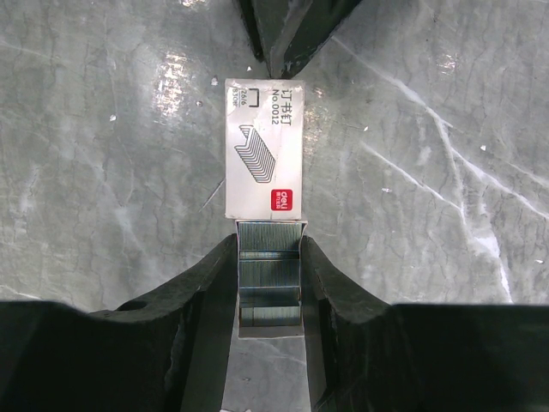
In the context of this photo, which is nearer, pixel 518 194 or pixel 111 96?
pixel 111 96

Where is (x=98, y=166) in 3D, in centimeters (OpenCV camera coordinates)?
(-7.7, -1.6, 14.2)

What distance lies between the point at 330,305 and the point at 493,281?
0.442ft

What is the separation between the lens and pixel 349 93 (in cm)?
14.7

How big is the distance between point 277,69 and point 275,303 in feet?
0.303

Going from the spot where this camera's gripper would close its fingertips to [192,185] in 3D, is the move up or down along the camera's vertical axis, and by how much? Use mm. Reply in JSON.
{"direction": "up", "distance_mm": 26}

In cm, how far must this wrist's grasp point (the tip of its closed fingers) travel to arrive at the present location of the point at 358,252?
4.3

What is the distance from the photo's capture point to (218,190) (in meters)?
0.148

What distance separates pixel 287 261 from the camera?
0.463 ft

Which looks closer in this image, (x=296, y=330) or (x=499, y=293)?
(x=296, y=330)

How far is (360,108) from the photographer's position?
148 mm

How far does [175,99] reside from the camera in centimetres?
14.0

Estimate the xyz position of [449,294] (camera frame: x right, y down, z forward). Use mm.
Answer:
(84, 45, 167)

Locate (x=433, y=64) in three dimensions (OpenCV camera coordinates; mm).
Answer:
(68, -62, 148)

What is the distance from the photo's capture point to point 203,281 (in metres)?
0.094

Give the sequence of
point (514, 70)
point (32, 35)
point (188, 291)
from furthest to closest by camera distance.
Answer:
point (514, 70) > point (32, 35) > point (188, 291)

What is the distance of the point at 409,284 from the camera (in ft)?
0.538

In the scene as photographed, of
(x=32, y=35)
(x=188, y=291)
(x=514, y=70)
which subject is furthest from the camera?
(x=514, y=70)

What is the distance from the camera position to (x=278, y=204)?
0.462 ft

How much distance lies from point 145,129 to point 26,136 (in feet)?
0.157

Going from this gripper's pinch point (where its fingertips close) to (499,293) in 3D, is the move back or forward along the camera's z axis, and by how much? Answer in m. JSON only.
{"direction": "forward", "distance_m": 0.021}

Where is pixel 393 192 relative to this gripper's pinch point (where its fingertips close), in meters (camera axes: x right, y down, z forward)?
(0.057, -0.024, 0.006)

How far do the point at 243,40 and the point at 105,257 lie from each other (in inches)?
4.33

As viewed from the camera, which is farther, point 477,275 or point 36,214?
point 477,275

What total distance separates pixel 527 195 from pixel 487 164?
27 millimetres

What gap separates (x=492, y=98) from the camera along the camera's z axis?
15.3 centimetres

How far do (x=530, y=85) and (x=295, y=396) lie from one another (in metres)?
0.186
